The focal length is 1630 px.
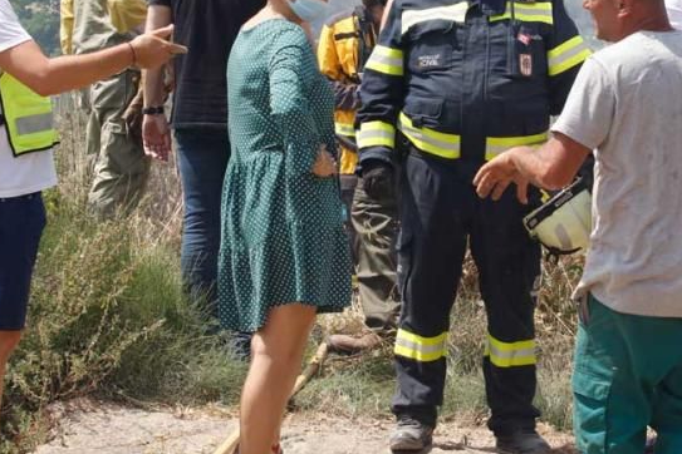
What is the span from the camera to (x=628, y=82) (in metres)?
4.52

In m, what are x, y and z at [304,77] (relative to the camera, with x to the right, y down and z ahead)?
(-0.12, -0.49, 5.35)

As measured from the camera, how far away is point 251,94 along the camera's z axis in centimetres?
540

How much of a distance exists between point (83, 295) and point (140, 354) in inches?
14.6

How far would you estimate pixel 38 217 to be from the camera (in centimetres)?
544

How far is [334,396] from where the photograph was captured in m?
7.42

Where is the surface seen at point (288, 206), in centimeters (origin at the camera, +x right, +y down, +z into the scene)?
(-18, -7, 543)

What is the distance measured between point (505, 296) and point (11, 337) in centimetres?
198

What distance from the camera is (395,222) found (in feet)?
25.7

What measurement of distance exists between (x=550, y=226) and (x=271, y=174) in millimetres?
950

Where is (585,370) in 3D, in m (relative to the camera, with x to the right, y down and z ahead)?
(0.70, 0.41, 4.71)

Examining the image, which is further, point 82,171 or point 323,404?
point 82,171

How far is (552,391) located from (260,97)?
8.14ft

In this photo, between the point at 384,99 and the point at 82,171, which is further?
the point at 82,171

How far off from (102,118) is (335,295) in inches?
124

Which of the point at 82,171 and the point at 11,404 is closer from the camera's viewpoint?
the point at 11,404

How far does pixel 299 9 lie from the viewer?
5409 millimetres

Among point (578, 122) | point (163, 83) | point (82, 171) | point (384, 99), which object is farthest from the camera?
point (82, 171)

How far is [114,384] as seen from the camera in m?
7.30

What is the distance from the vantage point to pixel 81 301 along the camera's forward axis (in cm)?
729

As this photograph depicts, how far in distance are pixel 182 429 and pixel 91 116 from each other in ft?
7.44

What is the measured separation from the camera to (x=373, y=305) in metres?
7.91

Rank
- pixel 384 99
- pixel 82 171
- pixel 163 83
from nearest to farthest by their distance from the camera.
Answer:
pixel 384 99, pixel 163 83, pixel 82 171
